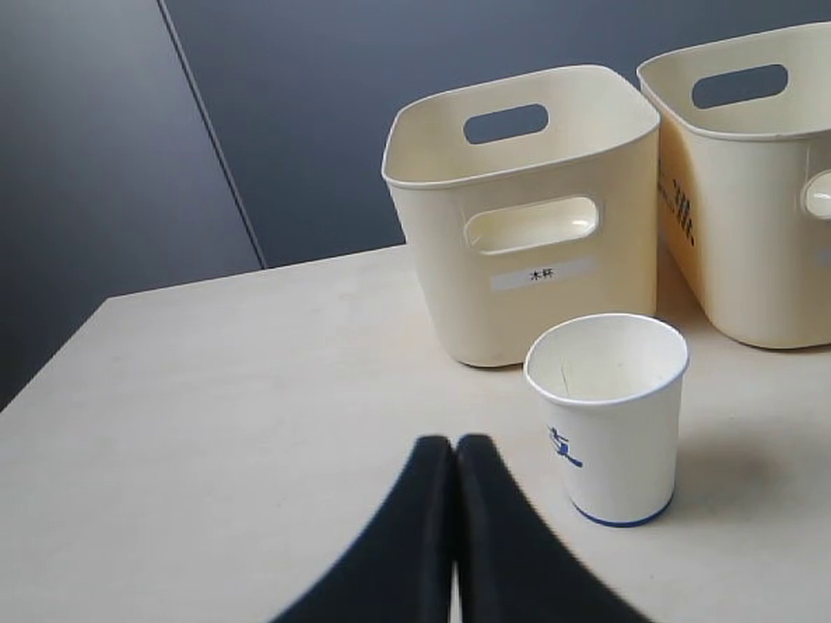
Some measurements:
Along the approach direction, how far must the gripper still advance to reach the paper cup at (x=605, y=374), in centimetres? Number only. 25.4
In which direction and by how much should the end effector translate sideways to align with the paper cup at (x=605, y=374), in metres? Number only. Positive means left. -0.090
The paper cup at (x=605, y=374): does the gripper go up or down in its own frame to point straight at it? down
